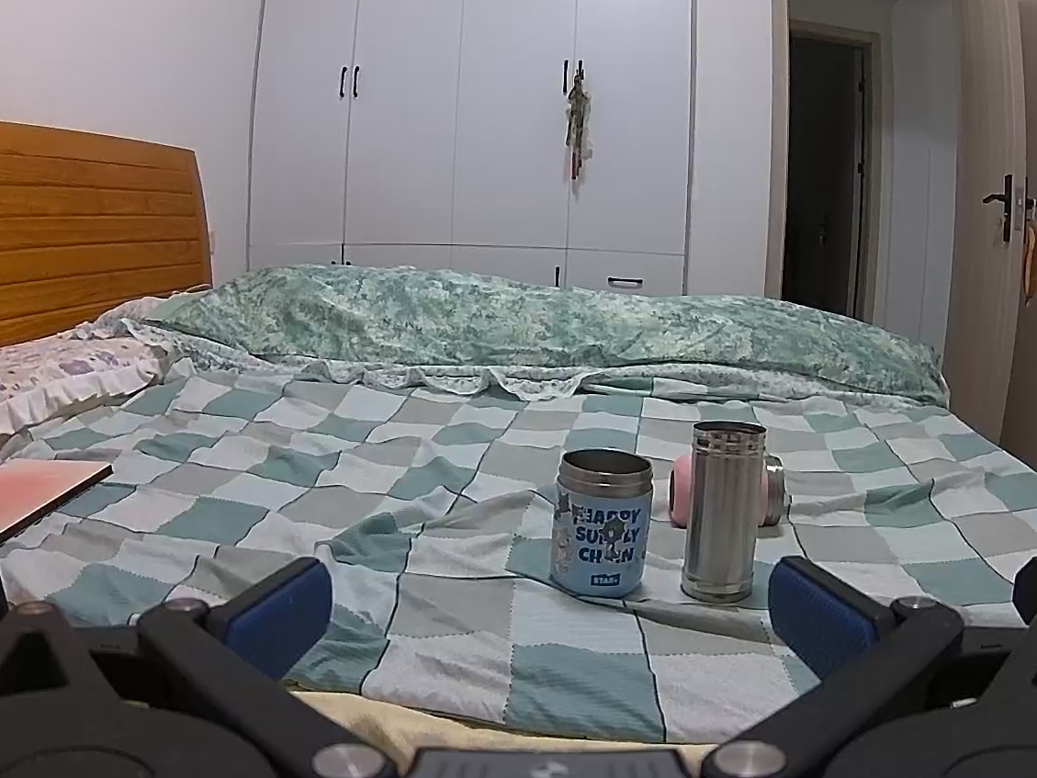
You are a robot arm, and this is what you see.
<question>Estimate the width of the blue cup seen at column 602, row 521: is it above 53 millimetres? (yes/no)</question>
<answer>Yes</answer>
<question>Which 3D move takes the steel cup seen at column 723, row 512 to the blue cup seen at column 602, row 521, stated as camera left/right, up/down and forward/back distances? Roughly is fine.</question>
<answer>101 millimetres to the left, then 3 millimetres down, then 15 millimetres back</answer>
